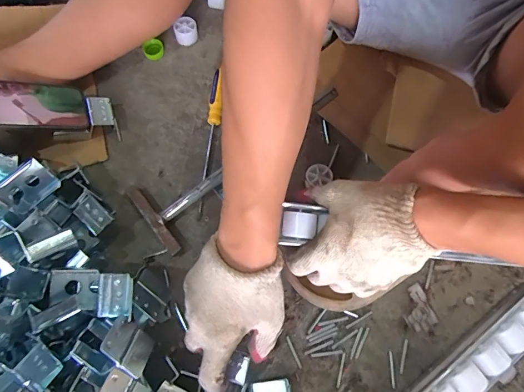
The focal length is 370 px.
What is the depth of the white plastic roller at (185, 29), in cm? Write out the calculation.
Edge pixels: (185, 16), (185, 46)
Physical size ~ 4.7 cm
Size in the image = 46 - 16 = 30 px
Depth = focal length * physical size / size in the image = 370 * 4.7 / 30 = 58.0 cm
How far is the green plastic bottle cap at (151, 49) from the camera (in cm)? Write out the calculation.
Edge pixels: (153, 38), (153, 60)
Physical size ~ 3.4 cm
Size in the image = 60 - 38 = 22 px
Depth = focal length * physical size / size in the image = 370 * 3.4 / 22 = 57.2 cm
